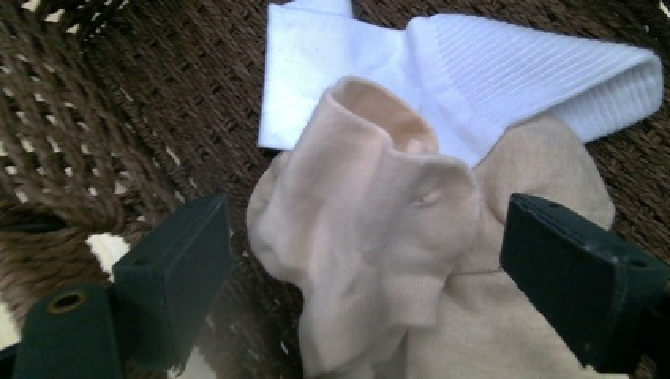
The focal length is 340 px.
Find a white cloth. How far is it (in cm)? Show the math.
Pixel: (482, 73)
Edges: (266, 70), (658, 106)
Apparent size = √((658 - 266)² + (106 - 70)²) = 394 px
Physical size ≈ 18.9 cm
Depth = focal length × physical size / apparent size = 340 × 18.9 / 394 = 16.3 cm
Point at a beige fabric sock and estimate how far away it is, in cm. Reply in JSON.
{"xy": [361, 247], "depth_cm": 13.3}
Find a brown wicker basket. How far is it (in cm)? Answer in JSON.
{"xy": [131, 79], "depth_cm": 21.0}
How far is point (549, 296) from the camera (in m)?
0.078
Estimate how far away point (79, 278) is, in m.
0.099
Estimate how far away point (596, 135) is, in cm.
16.2
